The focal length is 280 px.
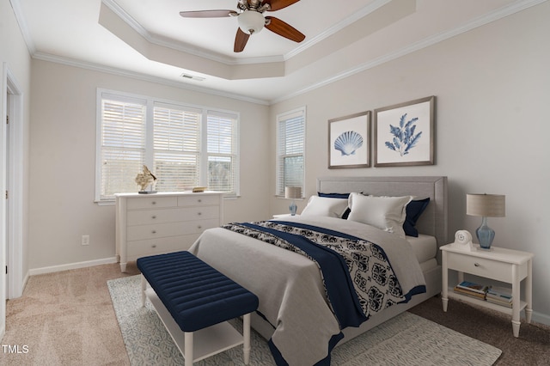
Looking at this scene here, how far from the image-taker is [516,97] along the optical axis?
2.57 m

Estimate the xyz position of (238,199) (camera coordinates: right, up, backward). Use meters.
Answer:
(-0.70, -0.32, -5.35)

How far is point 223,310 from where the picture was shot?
164 centimetres

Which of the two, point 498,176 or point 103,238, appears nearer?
point 498,176

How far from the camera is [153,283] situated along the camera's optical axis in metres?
2.03

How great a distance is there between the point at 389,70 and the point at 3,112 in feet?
13.1

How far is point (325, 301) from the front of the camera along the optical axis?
71.9 inches

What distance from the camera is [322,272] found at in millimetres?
1906

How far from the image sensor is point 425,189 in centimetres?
310

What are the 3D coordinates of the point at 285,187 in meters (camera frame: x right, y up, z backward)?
(0.19, -0.08, -4.98)

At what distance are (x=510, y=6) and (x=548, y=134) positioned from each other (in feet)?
4.02

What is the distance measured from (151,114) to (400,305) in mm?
4179

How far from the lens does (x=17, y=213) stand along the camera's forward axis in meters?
2.89

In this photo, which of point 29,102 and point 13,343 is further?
point 29,102

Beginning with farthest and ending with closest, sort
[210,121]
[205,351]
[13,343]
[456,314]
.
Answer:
[210,121], [456,314], [13,343], [205,351]

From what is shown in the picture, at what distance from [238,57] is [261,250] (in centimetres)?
324

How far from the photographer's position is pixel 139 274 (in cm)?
359

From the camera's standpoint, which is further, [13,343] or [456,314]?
[456,314]

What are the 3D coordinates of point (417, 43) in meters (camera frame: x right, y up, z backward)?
(1.65, 1.62, -3.26)

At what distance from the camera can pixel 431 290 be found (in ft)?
9.37

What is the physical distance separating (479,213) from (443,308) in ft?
3.11

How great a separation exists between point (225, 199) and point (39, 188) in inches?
104

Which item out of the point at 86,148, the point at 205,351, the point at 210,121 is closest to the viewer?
the point at 205,351
